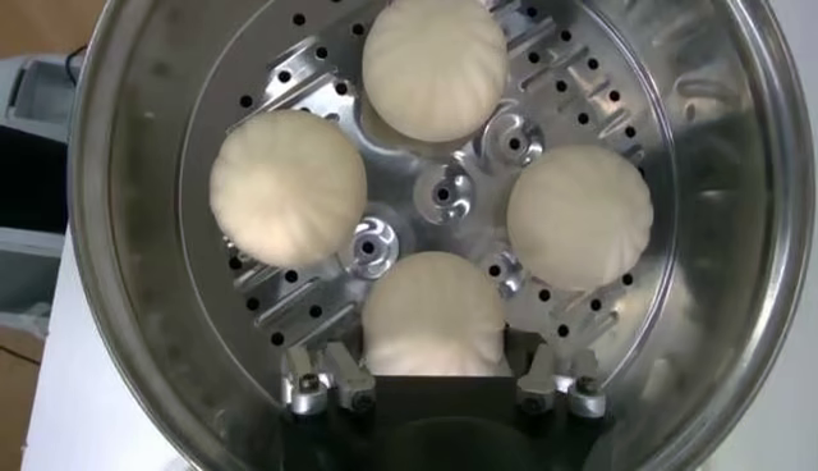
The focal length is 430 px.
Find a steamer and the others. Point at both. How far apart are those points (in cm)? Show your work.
Steamer: pixel (141, 154), depth ~ 18.2 cm
Others: pixel (288, 188), depth ~ 19.7 cm
Offset in the image plane ~ 6.1 cm
Depth offset = 19.7 - 18.2 = 1.5 cm
Straight-line distance = sqrt(offset in the image plane**2 + depth offset**2) = sqrt(6.1**2 + 1.5**2) = 6.3 cm
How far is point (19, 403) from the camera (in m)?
1.00
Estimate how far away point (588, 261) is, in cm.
21.3
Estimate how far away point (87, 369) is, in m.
0.36
